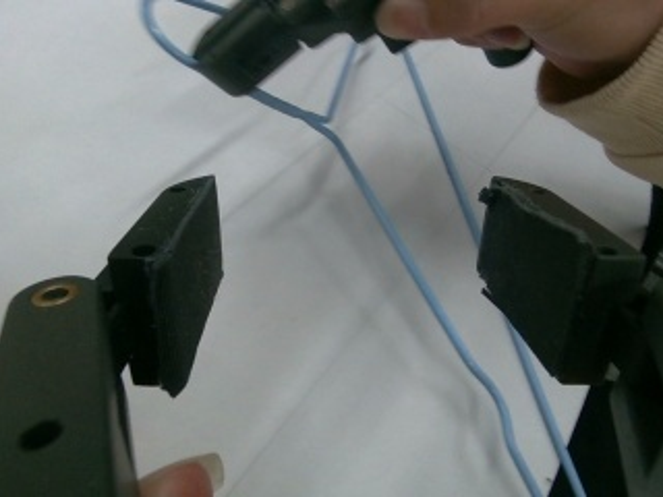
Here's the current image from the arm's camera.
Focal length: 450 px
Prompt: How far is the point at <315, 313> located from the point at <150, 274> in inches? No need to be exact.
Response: That's roughly 6 in.

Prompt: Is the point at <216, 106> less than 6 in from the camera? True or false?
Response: false

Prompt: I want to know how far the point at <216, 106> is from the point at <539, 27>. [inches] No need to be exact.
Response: Approximately 8 in.

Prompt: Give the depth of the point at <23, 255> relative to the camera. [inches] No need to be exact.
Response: Roughly 8 in from the viewpoint.

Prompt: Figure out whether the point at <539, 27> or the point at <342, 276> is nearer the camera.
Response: The point at <539, 27>.

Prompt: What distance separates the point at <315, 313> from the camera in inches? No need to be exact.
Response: Roughly 9 in.

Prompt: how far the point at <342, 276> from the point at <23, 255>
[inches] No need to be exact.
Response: Just about 6 in.

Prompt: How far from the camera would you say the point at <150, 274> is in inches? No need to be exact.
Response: Roughly 3 in.

